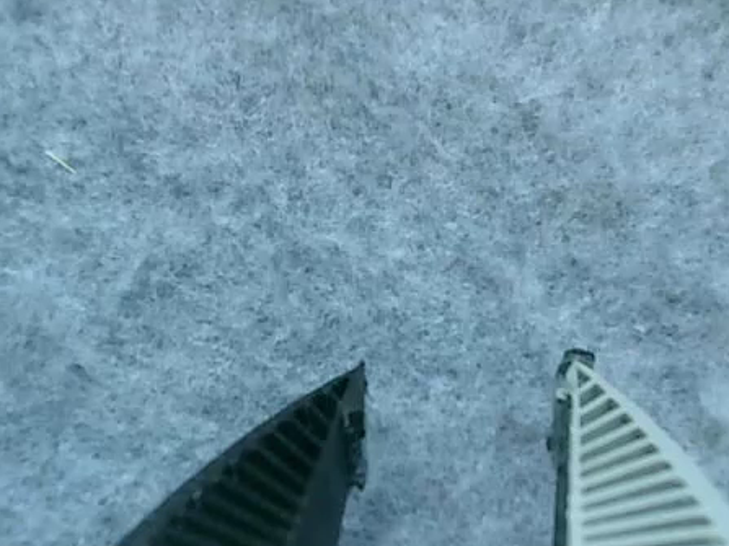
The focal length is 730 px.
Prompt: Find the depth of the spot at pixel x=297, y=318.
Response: Looks like 13.2 cm.

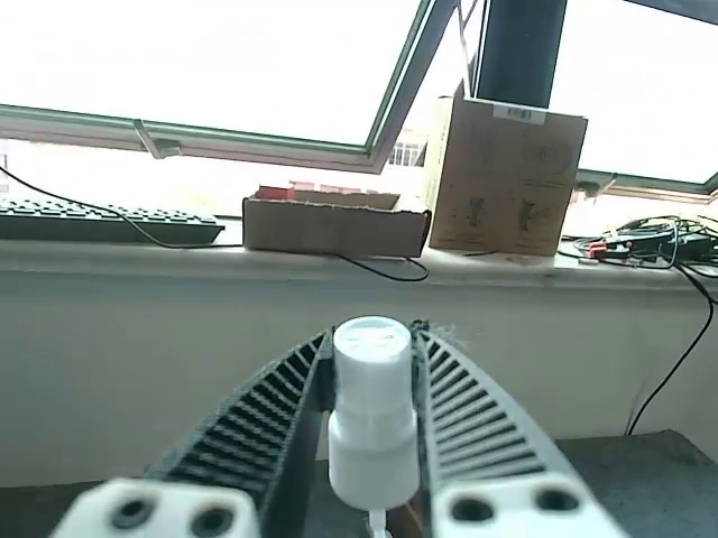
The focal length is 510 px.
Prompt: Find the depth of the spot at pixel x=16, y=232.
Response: Looks like 44.1 cm.

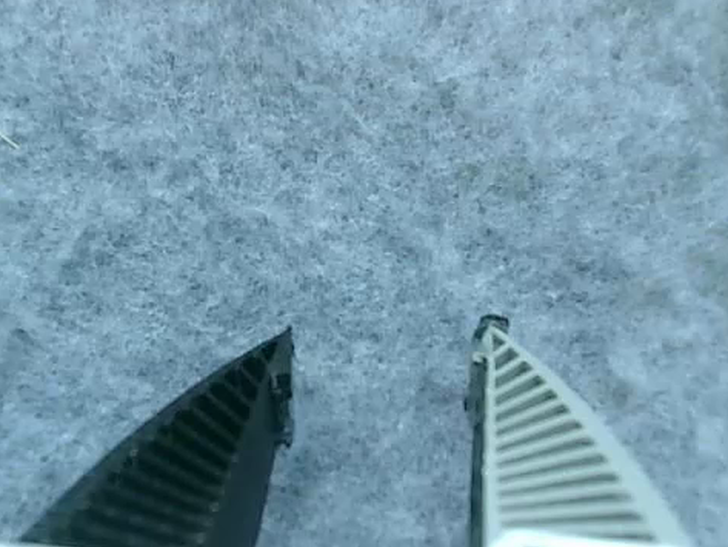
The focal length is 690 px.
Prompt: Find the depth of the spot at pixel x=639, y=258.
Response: Looks like 13.6 cm.

